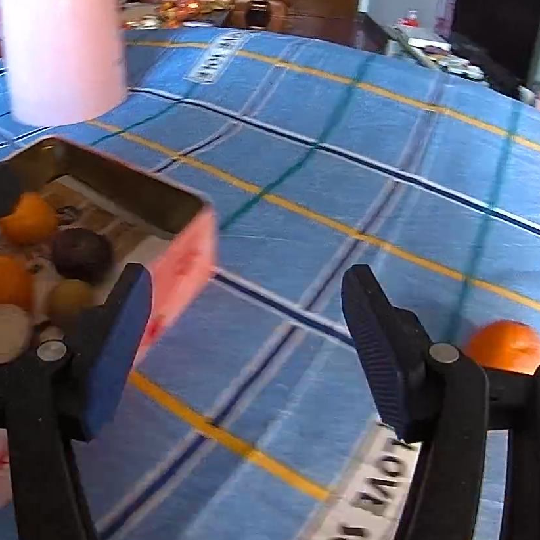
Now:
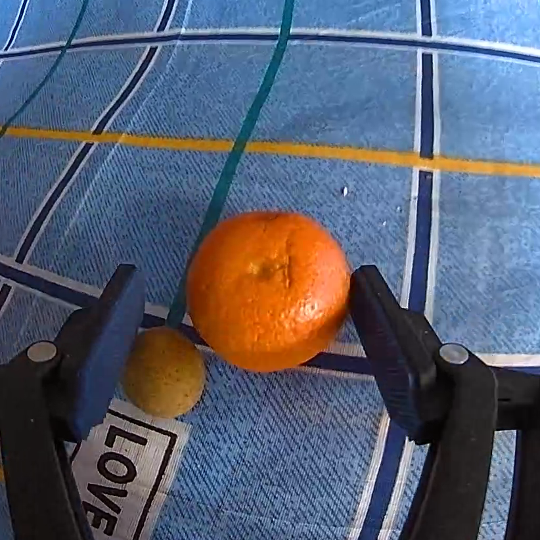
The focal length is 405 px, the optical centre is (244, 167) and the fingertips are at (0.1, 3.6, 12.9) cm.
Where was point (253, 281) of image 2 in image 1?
[519, 353]
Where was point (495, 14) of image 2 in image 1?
out of view
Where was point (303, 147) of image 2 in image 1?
[504, 291]
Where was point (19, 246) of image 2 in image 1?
[304, 297]
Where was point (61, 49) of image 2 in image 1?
[311, 145]
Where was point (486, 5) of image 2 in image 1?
out of view
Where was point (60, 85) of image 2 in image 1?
[317, 178]
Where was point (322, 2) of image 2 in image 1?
[517, 195]
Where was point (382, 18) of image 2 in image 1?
out of view
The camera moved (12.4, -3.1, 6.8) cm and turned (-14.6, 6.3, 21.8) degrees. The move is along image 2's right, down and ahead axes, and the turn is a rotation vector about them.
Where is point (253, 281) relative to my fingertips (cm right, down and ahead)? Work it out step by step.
Match in image 1: (519, 353)
Lens distortion: too large to triangulate
Depth by eye ≈ 9.7 cm
Right of the camera = (x − centre x) × depth ÷ focal length = (253 − 244) × 9.7 ÷ 405 = 0.2 cm
Down from the camera = (y − centre y) × depth ÷ focal length = (281 − 167) × 9.7 ÷ 405 = 2.7 cm
Offset = (right, down, depth) − fingertips = (0.2, 2.7, 9.7) − (0.1, 3.6, 12.9) = (0.1, -0.9, -3.2) cm
Between the fingers? maybe
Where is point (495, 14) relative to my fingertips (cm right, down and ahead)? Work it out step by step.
Match in image 1: out of view, so can't triangulate
Depth by eye ≈ 18.1 cm
Right of the camera ≈ 13.9 cm
Down from the camera ≈ -8.5 cm
Offset = (right, down, depth) − fingertips = (13.9, -8.5, 18.1) − (0.1, 3.6, 12.9) = (13.8, -12.1, 5.2) cm
Between the fingers? no
